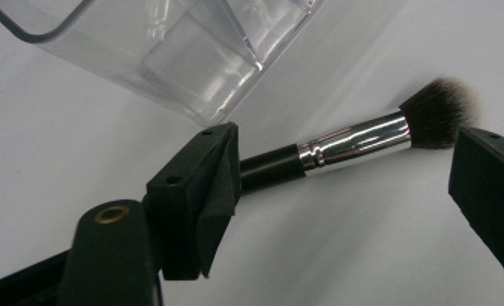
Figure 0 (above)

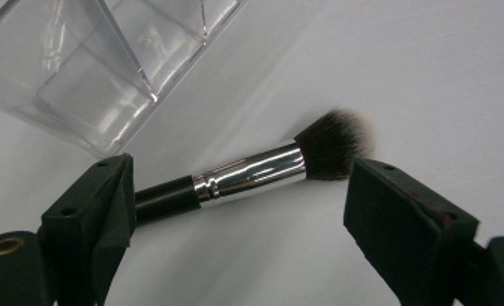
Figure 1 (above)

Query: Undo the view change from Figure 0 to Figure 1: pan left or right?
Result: Left.
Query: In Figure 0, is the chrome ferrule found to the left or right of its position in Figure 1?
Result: Right.
